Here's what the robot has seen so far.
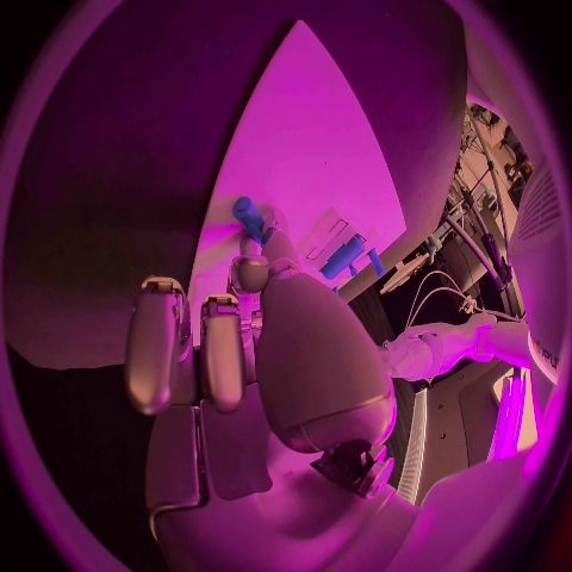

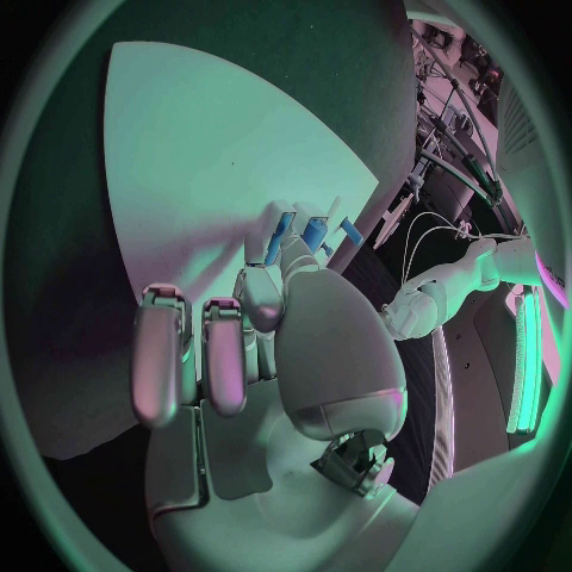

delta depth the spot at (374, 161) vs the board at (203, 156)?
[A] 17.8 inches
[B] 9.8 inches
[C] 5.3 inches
C
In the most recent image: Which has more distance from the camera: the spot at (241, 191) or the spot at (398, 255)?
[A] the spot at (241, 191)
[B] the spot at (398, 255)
B
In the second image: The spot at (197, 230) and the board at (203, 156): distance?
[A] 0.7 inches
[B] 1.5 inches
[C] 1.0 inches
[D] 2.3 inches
B
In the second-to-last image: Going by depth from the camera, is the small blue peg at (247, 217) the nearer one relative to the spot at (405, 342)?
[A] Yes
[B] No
A
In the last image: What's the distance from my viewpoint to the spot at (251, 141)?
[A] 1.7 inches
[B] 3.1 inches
B
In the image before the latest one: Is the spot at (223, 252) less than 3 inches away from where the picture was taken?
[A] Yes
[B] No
B
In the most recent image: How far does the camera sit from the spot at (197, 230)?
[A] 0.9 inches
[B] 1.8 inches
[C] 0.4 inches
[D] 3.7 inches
D
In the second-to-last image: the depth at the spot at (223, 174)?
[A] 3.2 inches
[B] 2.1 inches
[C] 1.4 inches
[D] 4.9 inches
A
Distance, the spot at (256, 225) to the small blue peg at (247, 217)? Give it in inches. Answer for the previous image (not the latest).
0.5 inches
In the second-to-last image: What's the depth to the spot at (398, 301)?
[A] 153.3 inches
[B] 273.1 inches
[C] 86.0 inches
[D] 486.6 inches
C
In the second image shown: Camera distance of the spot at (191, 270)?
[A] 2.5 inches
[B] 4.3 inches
B
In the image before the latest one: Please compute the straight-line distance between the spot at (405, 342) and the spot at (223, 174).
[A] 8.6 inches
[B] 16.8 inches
B
